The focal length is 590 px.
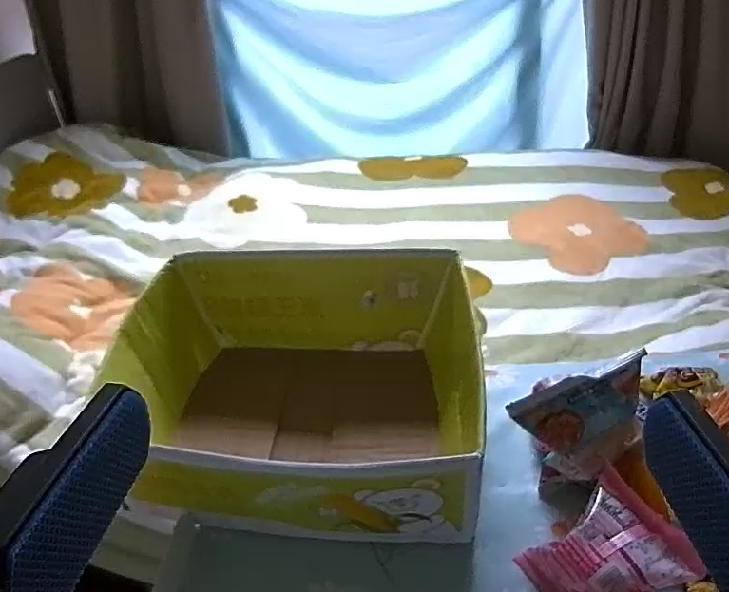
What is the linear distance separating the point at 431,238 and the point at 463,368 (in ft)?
2.443

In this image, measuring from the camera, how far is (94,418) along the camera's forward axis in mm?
92

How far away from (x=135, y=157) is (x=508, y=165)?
3.286ft

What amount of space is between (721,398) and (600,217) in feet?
2.809

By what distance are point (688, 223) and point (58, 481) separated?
4.246 feet

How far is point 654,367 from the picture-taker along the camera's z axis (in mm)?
581

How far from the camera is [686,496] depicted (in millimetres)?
86

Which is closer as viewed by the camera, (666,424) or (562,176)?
(666,424)

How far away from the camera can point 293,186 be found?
1.358 metres

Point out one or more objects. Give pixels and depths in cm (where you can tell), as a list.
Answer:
- flowered striped quilt [400,233]
- green open cardboard box [305,480]: 36.9 cm
- pink packet [600,561]: 32.9 cm
- blue-orange bag [576,418]: 40.1 cm

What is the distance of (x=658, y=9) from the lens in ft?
4.132

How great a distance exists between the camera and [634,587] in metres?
0.314

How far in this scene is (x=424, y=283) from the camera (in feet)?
1.882

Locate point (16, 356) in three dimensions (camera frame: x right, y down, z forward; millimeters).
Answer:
(-565, 113, 831)

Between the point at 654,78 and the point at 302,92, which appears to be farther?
the point at 302,92

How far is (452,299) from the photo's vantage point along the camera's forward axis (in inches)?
20.51

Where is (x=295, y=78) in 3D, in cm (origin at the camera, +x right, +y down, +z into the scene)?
(-21.5, -65.1, 167.1)

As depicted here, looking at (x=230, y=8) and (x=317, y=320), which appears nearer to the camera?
(x=317, y=320)
